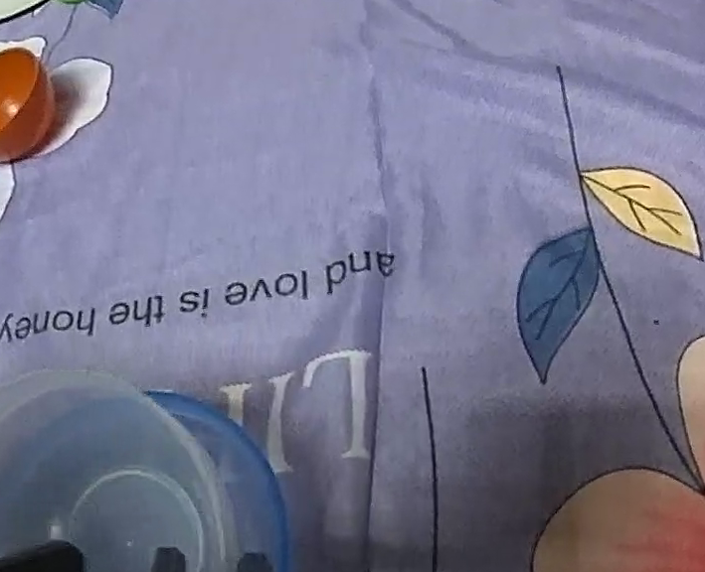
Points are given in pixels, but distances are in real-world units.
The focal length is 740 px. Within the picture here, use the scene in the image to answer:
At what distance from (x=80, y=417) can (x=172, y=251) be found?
149 mm

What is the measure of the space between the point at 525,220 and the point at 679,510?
118mm

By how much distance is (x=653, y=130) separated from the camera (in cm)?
28.3

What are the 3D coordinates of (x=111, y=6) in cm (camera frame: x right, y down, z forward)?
(-14.1, -17.9, 42.0)

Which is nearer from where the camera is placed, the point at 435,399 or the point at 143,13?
the point at 435,399

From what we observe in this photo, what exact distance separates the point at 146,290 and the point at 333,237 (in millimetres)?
80

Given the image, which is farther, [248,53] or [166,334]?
[248,53]

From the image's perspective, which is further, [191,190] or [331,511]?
[191,190]

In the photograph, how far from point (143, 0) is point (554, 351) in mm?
322

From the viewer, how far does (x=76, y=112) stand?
14.62 inches

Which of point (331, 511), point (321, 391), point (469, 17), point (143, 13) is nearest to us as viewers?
point (331, 511)

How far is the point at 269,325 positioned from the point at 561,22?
0.20m

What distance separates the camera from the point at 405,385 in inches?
9.73

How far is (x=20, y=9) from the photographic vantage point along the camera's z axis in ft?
1.47

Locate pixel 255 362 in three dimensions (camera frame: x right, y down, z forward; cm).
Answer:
(-3.5, 2.8, 26.4)

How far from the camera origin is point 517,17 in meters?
0.33

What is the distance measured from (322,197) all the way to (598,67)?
5.43 inches

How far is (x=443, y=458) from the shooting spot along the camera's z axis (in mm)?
231

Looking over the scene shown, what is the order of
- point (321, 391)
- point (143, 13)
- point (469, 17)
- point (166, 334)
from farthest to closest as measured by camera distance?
point (143, 13) > point (469, 17) > point (166, 334) > point (321, 391)

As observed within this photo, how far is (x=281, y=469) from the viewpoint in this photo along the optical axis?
0.24 m

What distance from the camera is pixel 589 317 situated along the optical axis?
9.68 inches

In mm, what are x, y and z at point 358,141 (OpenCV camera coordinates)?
(4, -62, 312)

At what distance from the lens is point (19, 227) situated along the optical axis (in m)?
0.33
